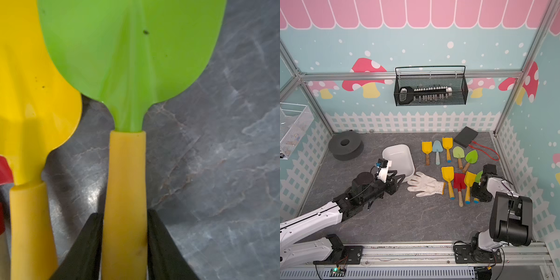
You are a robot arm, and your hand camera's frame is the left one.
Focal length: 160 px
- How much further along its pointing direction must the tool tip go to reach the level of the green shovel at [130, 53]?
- Approximately 0.014 m.
